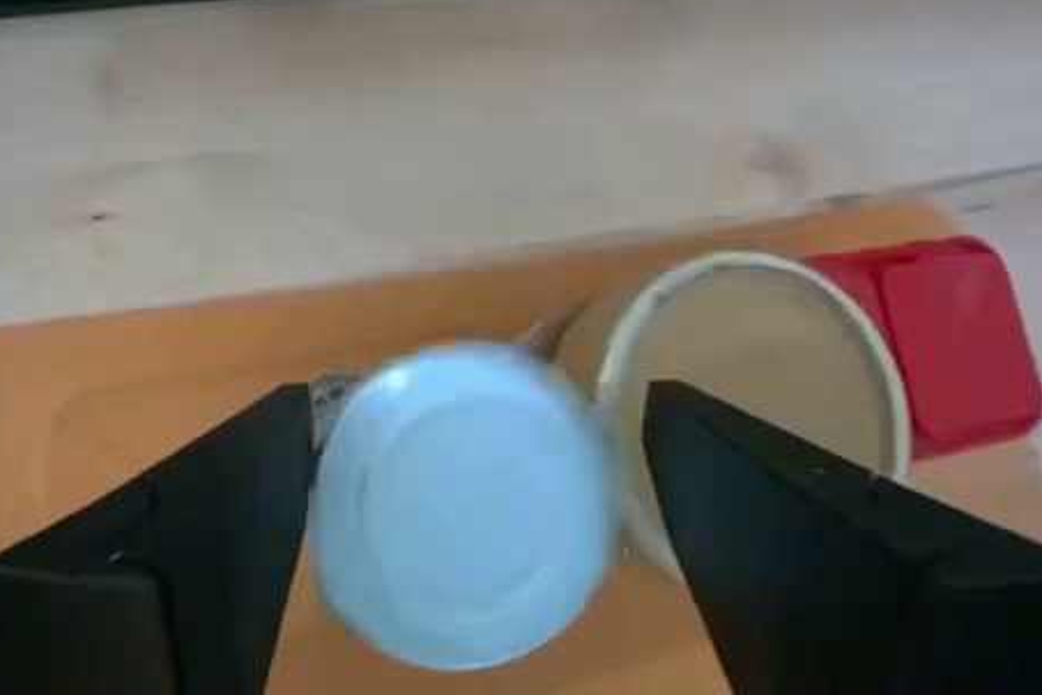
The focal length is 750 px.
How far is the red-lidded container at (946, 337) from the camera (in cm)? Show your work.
Actual span ≈ 4.7 cm
Edges: (904, 244), (961, 450)
Apparent span = sqrt((961 - 904)^2 + (450 - 244)^2) = 214 px
Depth = focal length * actual span / apparent span = 750 * 4.7 / 214 = 16.5 cm
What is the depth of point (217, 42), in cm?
23.4
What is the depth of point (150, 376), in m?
0.212
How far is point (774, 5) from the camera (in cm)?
27.5
